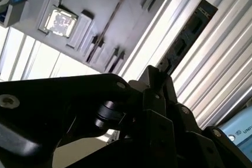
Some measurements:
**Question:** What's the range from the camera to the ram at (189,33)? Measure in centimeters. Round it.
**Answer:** 13 cm

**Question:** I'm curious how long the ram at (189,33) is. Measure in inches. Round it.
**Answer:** 2 in

